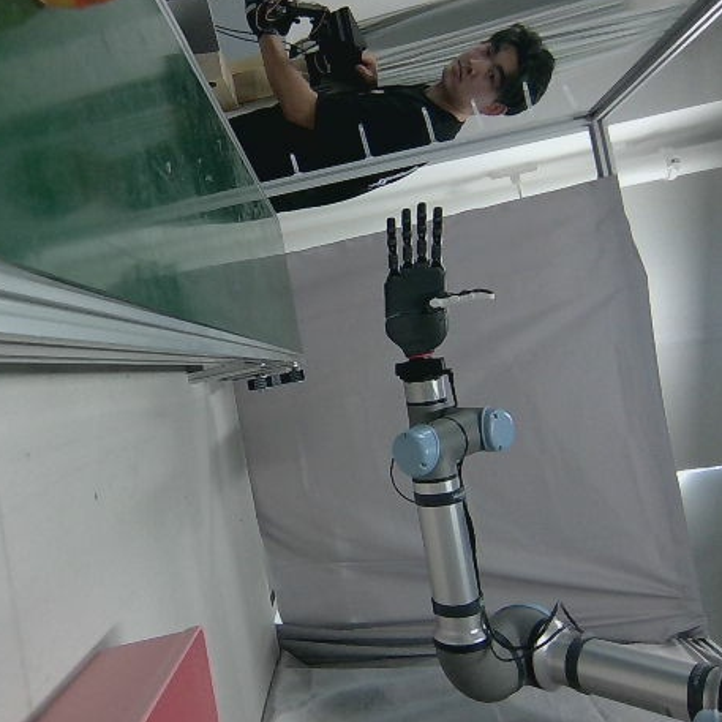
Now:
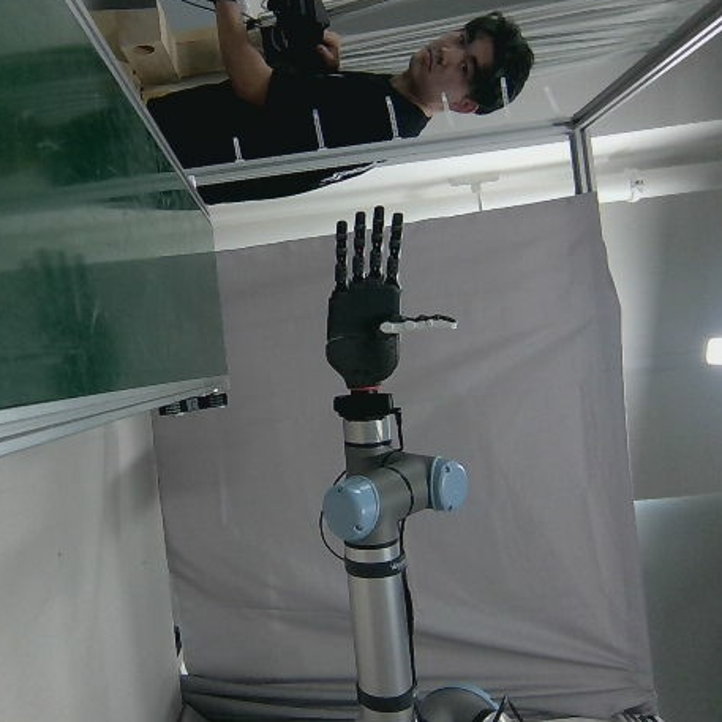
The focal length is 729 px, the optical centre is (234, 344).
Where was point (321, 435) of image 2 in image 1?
[384, 407]
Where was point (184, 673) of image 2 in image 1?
[278, 622]
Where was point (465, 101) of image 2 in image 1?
[494, 105]
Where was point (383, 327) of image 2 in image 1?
[432, 303]
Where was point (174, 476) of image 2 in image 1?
[259, 450]
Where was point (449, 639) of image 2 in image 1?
[513, 578]
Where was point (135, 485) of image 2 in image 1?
[229, 456]
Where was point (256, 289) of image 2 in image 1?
[320, 283]
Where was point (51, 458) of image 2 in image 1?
[173, 422]
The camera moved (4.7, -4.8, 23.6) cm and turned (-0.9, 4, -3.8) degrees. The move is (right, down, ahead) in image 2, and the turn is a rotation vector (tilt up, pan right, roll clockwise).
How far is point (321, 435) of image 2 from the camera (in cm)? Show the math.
Same point in image 1: (384, 407)
Lens distortion: small
Without the rotation = (384, 407) rotated by (0.9, -4, 3.8) degrees = (327, 403)
Parallax in y = 403 - 435 = -32 px
Pixels from centre = 403 - 344 = 59 px
Depth = (focal length * move down - pixels from centre * move ahead) / parallax = (729 * (-4.8) - 59 * 23.6) / (-32) = (-3499.2 - 1392.4) / (-32) = -4891.6 / (-32) = 152.9 cm
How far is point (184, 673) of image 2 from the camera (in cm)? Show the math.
Same point in image 1: (278, 622)
Lens distortion: small
Without the rotation = (278, 622) rotated by (0.9, -4, 3.8) degrees = (209, 609)
Parallax in y = 609 - 673 = -64 px
Pixels from centre = 609 - 344 = 265 px
Depth = (focal length * move down - pixels from centre * move ahead) / parallax = (729 * (-4.8) - 265 * 23.6) / (-64) = (-3499.2 - 6254) / (-64) = -9753.2 / (-64) = 152.4 cm
